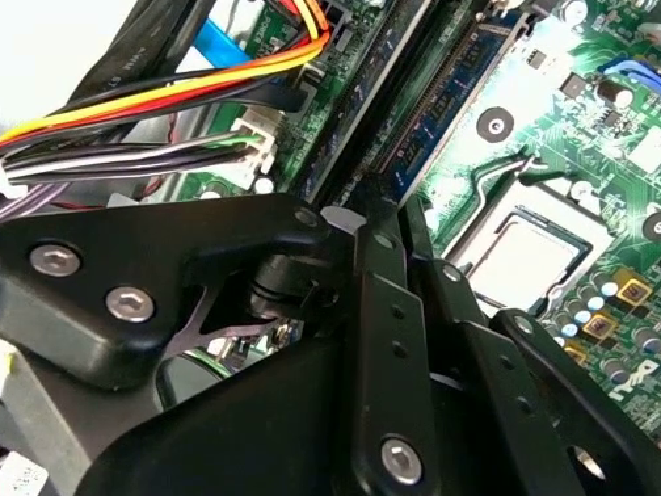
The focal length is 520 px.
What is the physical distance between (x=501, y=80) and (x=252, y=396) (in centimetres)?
12.9

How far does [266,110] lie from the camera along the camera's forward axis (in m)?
0.15

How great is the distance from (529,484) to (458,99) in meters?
0.10

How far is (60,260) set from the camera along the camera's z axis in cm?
7.7

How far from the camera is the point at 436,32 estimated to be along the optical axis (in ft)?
0.49

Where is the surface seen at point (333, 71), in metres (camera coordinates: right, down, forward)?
(0.001, -0.054, 0.158)

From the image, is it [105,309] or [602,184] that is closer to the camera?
[105,309]

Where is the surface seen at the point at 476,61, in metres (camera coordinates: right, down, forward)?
(0.040, -0.052, 0.141)

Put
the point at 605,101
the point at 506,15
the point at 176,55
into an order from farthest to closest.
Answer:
the point at 605,101 > the point at 506,15 > the point at 176,55

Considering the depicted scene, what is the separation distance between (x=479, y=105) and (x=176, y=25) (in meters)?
0.10

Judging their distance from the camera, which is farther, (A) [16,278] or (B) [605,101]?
(B) [605,101]

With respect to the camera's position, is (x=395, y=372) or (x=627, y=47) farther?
(x=627, y=47)

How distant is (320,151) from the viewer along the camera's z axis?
160mm

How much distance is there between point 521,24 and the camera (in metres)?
0.13

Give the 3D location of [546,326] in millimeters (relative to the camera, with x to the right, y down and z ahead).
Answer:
(85, 31, 201)

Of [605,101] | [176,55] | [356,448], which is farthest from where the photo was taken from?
[605,101]

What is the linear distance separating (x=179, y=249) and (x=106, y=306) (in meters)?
0.02

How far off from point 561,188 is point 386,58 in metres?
0.08

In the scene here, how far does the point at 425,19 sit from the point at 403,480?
0.13 metres

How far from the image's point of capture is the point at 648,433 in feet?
0.78

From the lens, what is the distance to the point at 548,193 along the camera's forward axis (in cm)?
17.2

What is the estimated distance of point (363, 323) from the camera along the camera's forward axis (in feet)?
0.29

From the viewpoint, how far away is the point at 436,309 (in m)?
0.12
